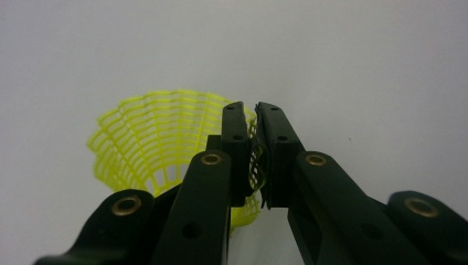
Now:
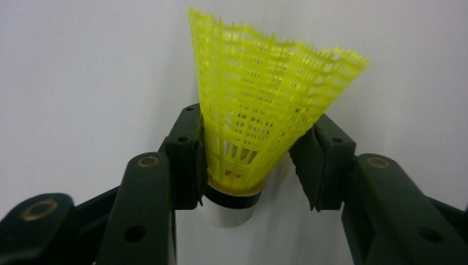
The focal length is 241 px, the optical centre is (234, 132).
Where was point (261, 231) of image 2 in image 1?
hidden
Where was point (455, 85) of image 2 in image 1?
[330, 149]
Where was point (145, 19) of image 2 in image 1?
[139, 61]
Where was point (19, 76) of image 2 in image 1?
[31, 78]
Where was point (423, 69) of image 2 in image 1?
[312, 133]
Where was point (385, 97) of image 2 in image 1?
hidden
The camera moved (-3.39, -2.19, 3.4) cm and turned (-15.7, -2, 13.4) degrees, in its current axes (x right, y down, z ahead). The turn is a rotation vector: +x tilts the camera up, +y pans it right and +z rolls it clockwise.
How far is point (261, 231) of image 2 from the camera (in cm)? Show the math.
In image 1: hidden, so can't triangulate
Depth by eye ≈ 11.6 cm
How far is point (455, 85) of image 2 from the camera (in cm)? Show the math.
In image 1: (330, 149)
Lens distortion: small
Corrected for the turn = (330, 149) rotated by (15.7, 2, -13.4) degrees = (337, 57)
Shift in x = 337 − 455 = -118 px
Pixels from centre = 337 − 234 = 103 px
Depth = (focal length × move right − pixels from centre × move ahead) / shift = (241 × (-3.39) − 103 × 3.4) / (-118) = (-816.99 − 350.2) / (-118) = -1167.19 / (-118) = 9.9 cm
